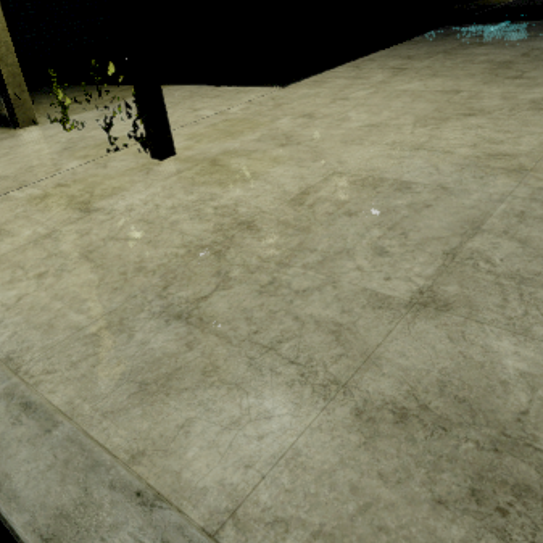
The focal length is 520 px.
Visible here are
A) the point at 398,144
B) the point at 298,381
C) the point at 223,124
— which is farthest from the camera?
the point at 223,124

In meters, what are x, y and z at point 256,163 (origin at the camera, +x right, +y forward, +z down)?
(-0.12, 4.22, -0.92)

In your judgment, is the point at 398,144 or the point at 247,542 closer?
the point at 247,542

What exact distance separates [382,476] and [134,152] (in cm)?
422

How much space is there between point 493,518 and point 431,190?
2.19 m

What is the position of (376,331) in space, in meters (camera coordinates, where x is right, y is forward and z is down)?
(0.43, 2.19, 0.23)

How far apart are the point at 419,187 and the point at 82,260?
218 centimetres

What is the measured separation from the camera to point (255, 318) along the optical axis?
2.39m

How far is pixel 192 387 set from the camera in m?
2.06

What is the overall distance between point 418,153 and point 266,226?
1.51m

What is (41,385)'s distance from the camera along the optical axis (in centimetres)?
220

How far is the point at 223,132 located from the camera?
5223mm

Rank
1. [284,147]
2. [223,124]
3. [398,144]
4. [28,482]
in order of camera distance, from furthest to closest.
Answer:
[223,124], [284,147], [398,144], [28,482]

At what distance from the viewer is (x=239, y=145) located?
4738mm

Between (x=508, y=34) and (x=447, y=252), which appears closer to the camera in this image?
(x=447, y=252)

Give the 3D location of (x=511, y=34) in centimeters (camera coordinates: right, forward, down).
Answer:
(400, 810, -396)

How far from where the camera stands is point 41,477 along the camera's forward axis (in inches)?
70.0

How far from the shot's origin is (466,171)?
11.4ft

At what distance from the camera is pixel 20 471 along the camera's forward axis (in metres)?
1.81

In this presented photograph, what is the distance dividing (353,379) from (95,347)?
116 cm

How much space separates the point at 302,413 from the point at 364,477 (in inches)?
12.6

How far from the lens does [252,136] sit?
4963 millimetres

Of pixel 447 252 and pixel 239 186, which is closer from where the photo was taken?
pixel 447 252
